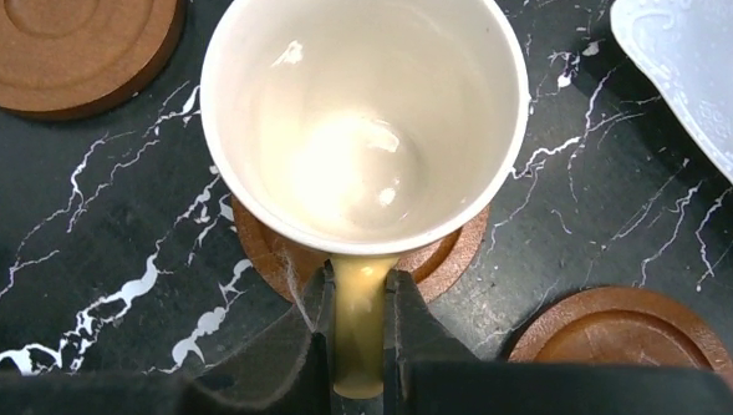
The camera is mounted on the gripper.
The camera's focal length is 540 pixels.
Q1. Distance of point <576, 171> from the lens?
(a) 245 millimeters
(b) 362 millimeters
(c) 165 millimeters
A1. (a)

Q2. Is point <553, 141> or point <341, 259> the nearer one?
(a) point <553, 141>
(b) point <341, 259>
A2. (b)

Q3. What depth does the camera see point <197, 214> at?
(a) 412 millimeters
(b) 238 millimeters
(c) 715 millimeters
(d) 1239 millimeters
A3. (b)

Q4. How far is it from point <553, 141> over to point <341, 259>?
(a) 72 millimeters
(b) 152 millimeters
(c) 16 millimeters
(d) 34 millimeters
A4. (b)

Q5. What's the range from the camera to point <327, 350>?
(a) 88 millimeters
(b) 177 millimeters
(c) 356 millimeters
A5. (a)

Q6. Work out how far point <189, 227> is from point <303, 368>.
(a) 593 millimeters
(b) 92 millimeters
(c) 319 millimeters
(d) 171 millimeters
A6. (d)

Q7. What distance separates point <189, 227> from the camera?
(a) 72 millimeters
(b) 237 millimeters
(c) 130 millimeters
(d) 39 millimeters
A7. (b)

